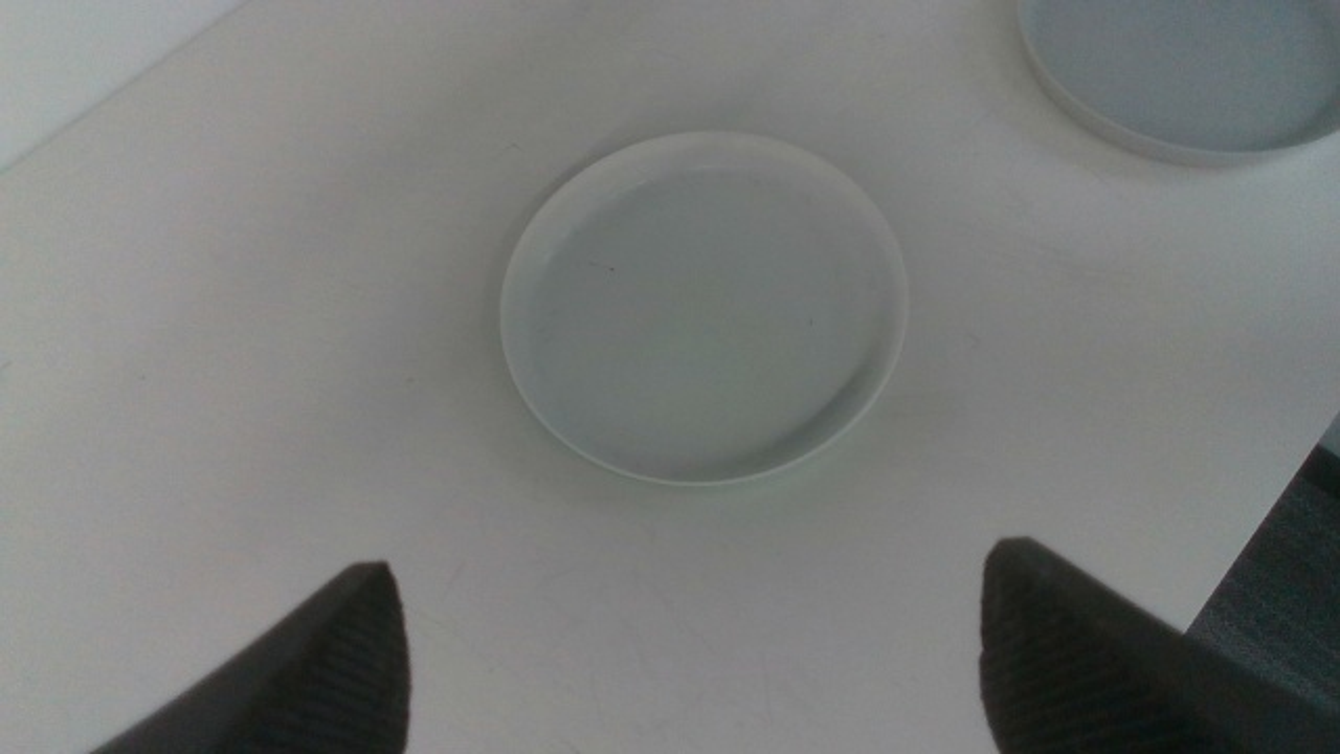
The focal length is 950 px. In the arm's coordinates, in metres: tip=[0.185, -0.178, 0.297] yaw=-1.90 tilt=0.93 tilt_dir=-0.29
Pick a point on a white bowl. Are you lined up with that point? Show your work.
White bowl: pixel (704, 285)
Going straight down, the gripper lands: below the picture
Error right in the picture ≈ -0.003 m
Error up in the picture ≈ 0.242 m
Picture right, in the arm's axes = (cos(yaw), sin(yaw)) = (cos(-1.90), sin(-1.90)) = (-0.323, -0.946)
Picture up, in the arm's axes = (-sin(yaw), cos(yaw)) = (0.946, -0.323)
Move = error right * picture right + error up * picture up = -0.003 * (-0.323, -0.946) + 0.242 * (0.946, -0.323) = (0.230, -0.075) m
Goal = tip + move = (0.185, -0.178) + (0.230, -0.075) = (0.415, -0.253) m
Distance to move = sqrt(0.230^2 + (-0.075)^2) = 0.242 m
Lined up (within 0.02 m)? 0.242 >= 0.02, so no
